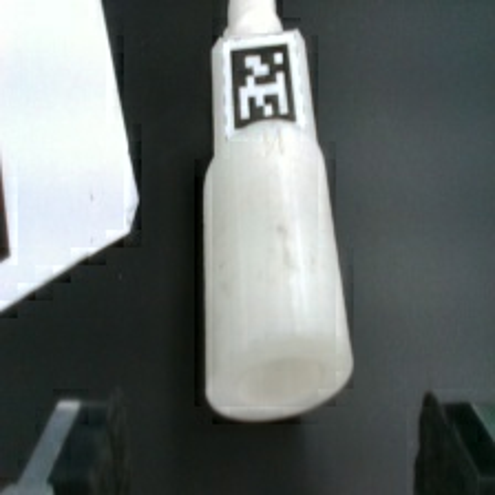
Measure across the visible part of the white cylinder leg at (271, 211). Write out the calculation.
True size ≈ 3.7 cm
Edge pixels: (204, 211), (330, 211)
Apparent size = 330 − 204 = 126 px
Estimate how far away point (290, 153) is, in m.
0.10
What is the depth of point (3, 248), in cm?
13.2
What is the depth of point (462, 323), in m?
0.13
